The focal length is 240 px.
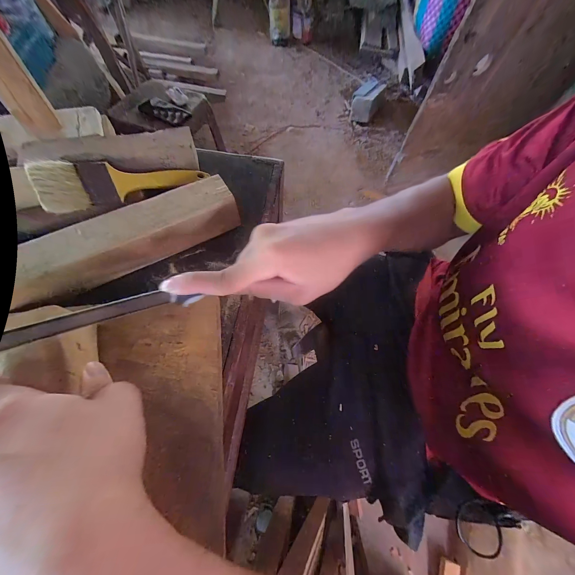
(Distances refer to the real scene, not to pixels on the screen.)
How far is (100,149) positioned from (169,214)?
140mm

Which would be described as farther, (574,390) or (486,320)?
(486,320)

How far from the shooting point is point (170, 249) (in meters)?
0.275

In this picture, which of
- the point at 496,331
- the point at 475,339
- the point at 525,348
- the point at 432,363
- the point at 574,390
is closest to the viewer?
the point at 574,390

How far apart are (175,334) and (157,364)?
29mm

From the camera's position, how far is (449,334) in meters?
0.281

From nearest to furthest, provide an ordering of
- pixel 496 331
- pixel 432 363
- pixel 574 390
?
pixel 574 390 → pixel 496 331 → pixel 432 363

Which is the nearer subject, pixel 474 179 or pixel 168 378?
pixel 168 378

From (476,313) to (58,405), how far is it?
0.326m

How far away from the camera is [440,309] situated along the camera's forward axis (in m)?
0.302

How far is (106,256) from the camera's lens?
0.783 feet

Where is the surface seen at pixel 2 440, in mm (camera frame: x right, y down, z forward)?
(-136, 73, 117)

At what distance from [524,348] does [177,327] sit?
0.287 metres

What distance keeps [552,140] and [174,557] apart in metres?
0.396

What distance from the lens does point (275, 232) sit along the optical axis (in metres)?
0.188

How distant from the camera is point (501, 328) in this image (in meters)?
0.206

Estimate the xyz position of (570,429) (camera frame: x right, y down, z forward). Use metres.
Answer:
(0.176, 0.088, 0.152)

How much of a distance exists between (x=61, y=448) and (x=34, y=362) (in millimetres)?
76

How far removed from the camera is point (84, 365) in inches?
7.19

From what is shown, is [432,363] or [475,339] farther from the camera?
[432,363]

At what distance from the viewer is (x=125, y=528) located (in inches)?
4.32

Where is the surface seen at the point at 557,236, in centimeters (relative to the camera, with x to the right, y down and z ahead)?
(20.2, -3.8, 18.2)

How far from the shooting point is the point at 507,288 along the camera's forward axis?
8.19 inches
